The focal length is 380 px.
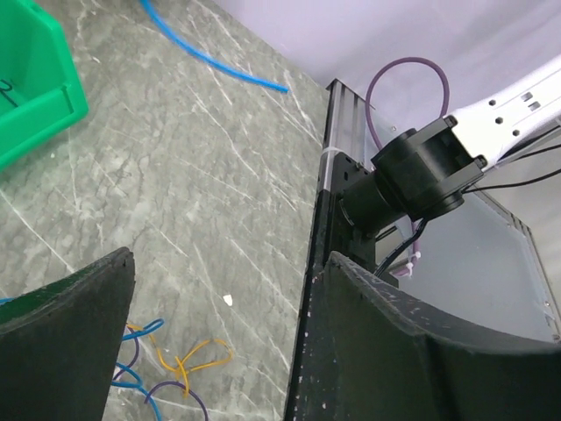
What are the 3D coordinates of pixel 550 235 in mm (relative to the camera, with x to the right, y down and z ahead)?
(660, 62, 991)

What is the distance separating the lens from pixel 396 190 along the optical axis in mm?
399

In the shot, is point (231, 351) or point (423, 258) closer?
point (231, 351)

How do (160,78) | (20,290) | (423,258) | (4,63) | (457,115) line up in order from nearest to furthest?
(20,290), (4,63), (457,115), (160,78), (423,258)

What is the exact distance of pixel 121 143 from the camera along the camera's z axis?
32.5 cm

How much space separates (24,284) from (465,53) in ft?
2.13

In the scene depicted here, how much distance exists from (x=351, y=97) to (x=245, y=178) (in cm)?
34.6

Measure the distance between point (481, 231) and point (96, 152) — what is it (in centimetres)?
67.0

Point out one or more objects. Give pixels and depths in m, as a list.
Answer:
- table [181,175]: 0.350 m

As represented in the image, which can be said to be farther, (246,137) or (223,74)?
(223,74)

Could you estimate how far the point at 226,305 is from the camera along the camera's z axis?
311mm

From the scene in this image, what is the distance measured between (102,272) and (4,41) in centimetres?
25.0

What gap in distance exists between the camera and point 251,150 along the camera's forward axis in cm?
43.1

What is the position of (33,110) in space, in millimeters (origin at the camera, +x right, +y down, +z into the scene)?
(-166, -67, 239)

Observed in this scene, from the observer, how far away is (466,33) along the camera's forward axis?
0.58 meters

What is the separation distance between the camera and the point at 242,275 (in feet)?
1.10

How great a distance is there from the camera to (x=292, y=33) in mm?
616

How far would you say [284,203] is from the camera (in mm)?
421
